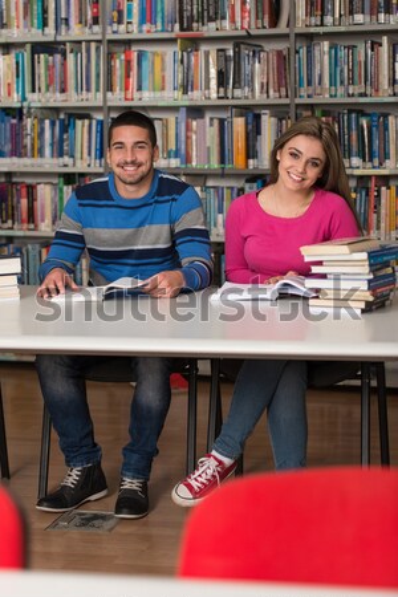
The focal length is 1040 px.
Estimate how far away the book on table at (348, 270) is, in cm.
256.6
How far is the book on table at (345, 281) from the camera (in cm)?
256.8
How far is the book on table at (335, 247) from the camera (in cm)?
260.0
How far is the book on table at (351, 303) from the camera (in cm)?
257.6
